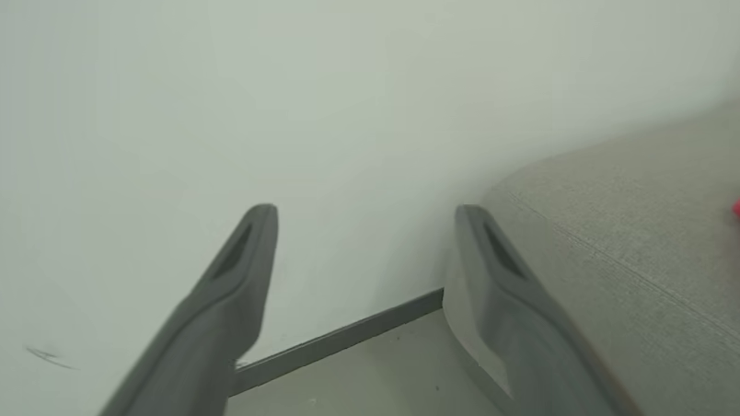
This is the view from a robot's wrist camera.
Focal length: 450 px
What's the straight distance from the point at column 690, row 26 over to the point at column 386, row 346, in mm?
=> ~732 mm
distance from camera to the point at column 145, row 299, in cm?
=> ~49.6 cm
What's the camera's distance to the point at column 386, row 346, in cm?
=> ~72.4 cm
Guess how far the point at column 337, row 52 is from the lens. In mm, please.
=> ~447 mm
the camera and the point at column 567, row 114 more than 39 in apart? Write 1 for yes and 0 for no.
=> 0
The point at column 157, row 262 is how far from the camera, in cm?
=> ~47.9 cm
